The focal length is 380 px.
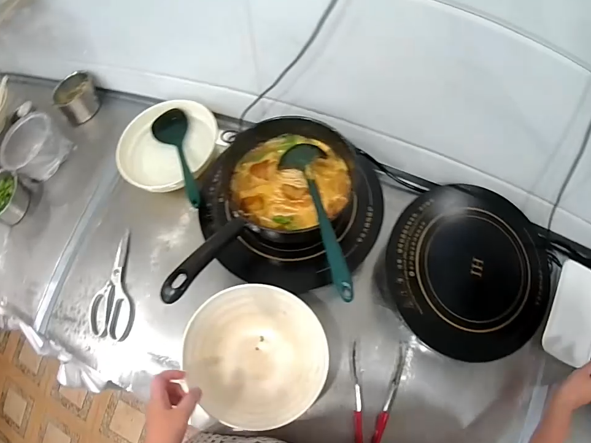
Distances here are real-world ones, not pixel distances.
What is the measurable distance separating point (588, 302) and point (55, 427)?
75.89 inches

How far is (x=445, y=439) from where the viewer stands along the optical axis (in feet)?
1.811

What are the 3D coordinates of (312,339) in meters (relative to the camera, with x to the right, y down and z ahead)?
(0.024, 0.179, 0.555)

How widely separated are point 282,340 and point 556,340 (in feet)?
1.785

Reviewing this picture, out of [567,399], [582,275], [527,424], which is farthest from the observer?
[582,275]

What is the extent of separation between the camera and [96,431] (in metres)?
1.240

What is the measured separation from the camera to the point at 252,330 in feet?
2.026

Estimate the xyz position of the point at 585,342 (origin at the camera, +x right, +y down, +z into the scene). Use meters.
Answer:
(0.599, 0.240, 0.579)

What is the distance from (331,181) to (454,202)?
240 mm

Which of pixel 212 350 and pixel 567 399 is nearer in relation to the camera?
pixel 567 399

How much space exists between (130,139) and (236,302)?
0.426 metres

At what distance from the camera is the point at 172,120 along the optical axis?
0.774m

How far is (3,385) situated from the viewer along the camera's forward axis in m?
1.287

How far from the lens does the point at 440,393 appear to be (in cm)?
58.7

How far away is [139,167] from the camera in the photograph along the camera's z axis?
0.756 m

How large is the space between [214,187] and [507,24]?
1.756ft

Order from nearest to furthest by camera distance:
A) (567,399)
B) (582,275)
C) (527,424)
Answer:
(567,399) < (527,424) < (582,275)

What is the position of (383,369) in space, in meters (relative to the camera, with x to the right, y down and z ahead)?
(0.152, 0.256, 0.606)

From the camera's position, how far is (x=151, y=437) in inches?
14.50

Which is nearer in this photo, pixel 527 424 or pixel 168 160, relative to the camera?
pixel 527 424

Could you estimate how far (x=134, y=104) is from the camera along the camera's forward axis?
889 mm

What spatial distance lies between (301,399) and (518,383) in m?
0.428
